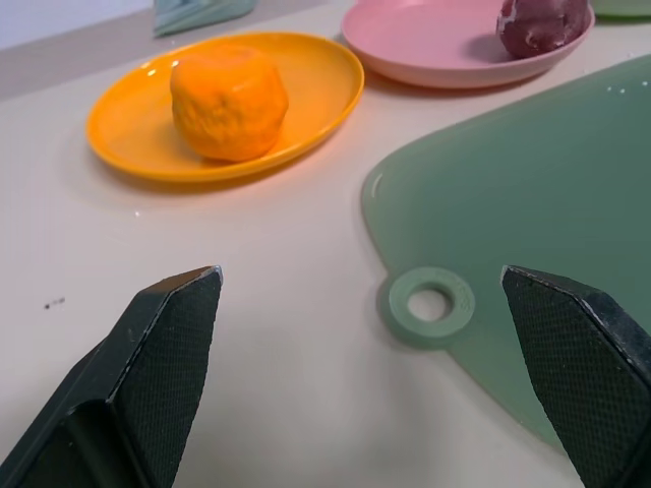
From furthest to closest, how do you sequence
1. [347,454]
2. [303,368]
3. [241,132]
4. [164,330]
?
[241,132] > [303,368] > [347,454] > [164,330]

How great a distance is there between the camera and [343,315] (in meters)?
0.172

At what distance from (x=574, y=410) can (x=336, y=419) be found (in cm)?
8.7

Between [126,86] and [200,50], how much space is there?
0.240 feet

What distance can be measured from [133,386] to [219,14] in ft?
1.666

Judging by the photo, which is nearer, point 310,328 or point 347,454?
point 347,454

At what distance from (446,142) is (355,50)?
122mm

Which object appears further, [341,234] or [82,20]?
[82,20]

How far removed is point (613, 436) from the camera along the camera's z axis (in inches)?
2.48

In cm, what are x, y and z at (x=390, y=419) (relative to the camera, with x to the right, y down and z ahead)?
(2.2, 6.1, 14.1)

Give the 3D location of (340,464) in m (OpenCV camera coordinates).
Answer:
(0.005, 0.072, 0.131)

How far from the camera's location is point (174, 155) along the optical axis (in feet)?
0.881

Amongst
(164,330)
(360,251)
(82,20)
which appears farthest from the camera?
(82,20)

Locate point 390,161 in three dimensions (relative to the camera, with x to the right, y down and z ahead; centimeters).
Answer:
(3.8, -5.0, 24.0)

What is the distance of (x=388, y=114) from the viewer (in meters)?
0.281

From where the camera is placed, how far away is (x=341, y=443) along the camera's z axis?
0.136 meters

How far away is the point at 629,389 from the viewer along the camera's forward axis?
61mm

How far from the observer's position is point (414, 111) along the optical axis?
28.0cm

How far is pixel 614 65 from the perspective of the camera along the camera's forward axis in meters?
0.281

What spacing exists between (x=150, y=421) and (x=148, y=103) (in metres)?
0.314

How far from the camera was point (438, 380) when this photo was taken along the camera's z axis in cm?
14.8

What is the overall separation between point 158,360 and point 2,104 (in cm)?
44.7

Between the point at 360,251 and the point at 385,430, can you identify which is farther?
the point at 360,251
